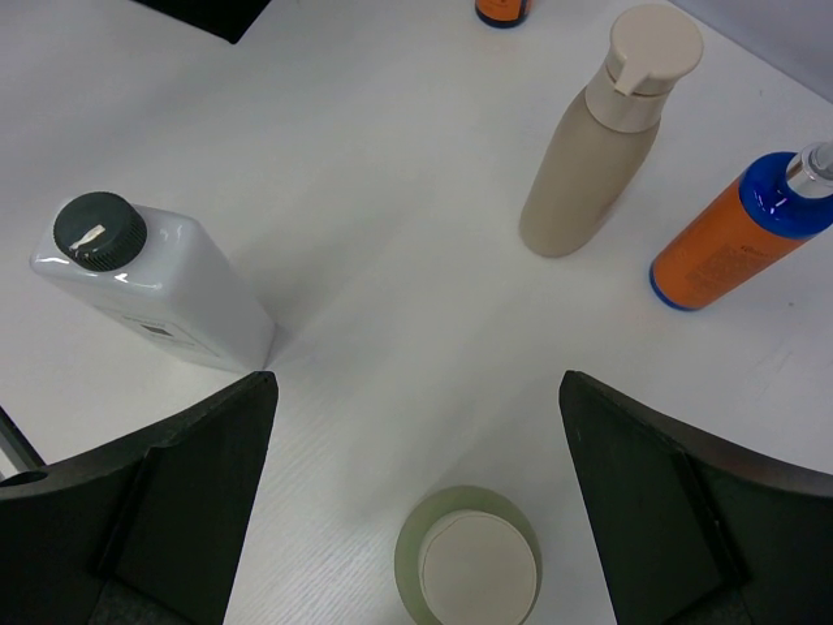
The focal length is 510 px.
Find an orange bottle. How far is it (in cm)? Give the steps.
Pixel: (729, 249)
Edges: (726, 189), (774, 264)
Apparent size = sqrt((774 - 726)^2 + (264 - 189)^2) = 89 px
Actual size ≈ 5.7 cm
Depth = focal length * actual size / apparent size = 510 * 5.7 / 89 = 32.7 cm
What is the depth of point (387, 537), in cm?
35.0
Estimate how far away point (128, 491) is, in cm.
7.8
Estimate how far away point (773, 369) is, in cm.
39.8
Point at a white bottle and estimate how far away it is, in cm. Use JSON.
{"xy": [158, 293], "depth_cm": 23.8}
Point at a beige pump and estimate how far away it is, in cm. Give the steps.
Pixel: (605, 130)
Edges: (568, 109), (647, 154)
Apparent size = sqrt((647 - 568)^2 + (154 - 109)^2) = 91 px
Actual size ≈ 5.7 cm
Depth = focal length * actual size / apparent size = 510 * 5.7 / 91 = 31.9 cm
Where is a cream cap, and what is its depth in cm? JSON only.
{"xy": [467, 567], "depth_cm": 20.3}
